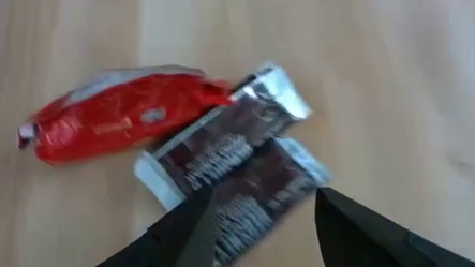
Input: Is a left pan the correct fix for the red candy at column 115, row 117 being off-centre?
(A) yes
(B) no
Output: (A) yes
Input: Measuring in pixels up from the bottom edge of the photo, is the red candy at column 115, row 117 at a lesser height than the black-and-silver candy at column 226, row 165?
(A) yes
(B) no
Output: (B) no
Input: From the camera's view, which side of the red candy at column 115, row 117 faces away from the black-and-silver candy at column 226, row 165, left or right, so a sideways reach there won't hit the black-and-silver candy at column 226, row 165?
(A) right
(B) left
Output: (B) left
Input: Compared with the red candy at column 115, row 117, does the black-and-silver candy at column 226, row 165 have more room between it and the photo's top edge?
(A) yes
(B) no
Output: (A) yes
